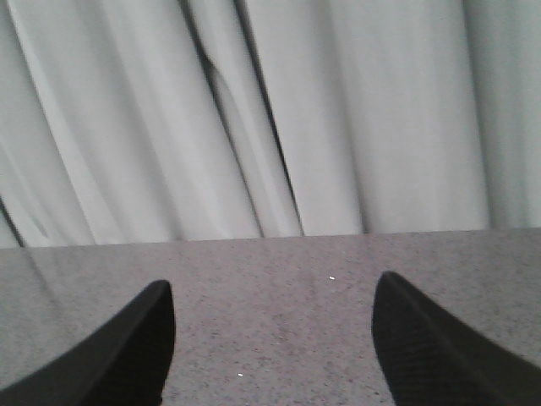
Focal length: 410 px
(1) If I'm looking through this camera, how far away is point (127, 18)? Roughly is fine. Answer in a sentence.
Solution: I'd estimate 60 cm.
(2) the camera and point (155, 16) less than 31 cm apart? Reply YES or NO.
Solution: NO
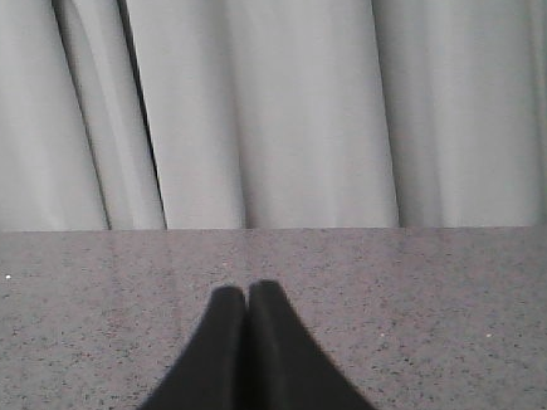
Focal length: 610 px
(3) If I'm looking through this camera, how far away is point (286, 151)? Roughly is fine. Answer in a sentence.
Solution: I'd estimate 67 cm.
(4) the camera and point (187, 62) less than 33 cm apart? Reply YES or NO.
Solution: NO
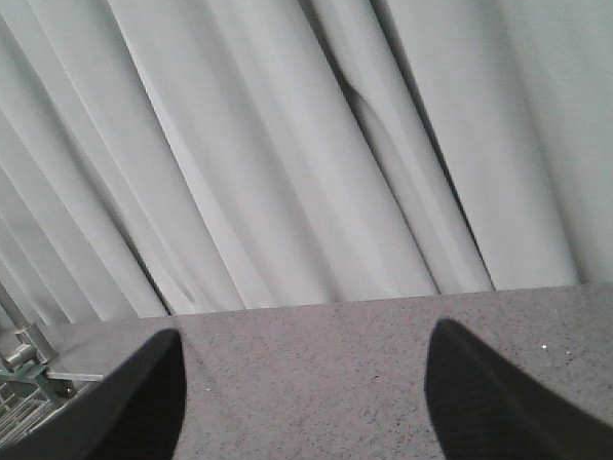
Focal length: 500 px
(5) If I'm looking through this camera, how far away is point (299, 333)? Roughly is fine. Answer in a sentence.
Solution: I'd estimate 75 cm.
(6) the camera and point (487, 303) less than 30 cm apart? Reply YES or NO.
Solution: NO
